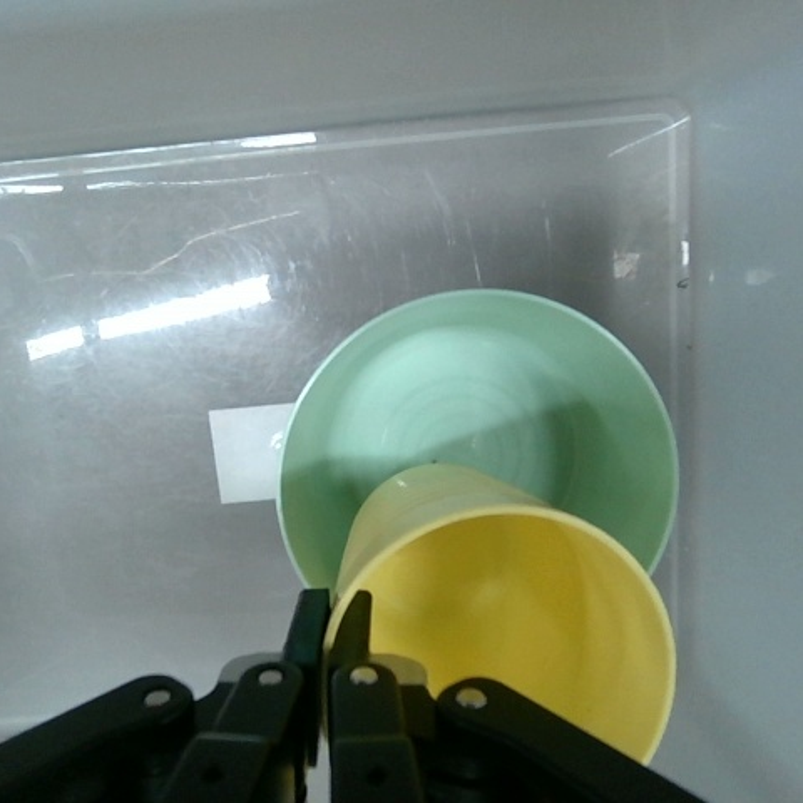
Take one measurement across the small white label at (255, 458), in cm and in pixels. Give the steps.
Actual span ≈ 3.5 cm
Opposite edges: (250, 406), (259, 500)
Apparent span = √((259 − 250)² + (500 − 406)²) = 94 px
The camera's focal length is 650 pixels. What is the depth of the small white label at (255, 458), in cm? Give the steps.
Distance from the camera = focal length × actual span ÷ apparent span = 650 × 3.5 ÷ 94 = 24.2 cm
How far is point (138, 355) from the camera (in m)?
0.232
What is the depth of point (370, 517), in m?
0.191
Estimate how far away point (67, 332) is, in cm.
23.0
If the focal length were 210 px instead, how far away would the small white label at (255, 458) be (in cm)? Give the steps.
Distance from the camera = focal length × actual span ÷ apparent span = 210 × 3.5 ÷ 94 = 7.8 cm
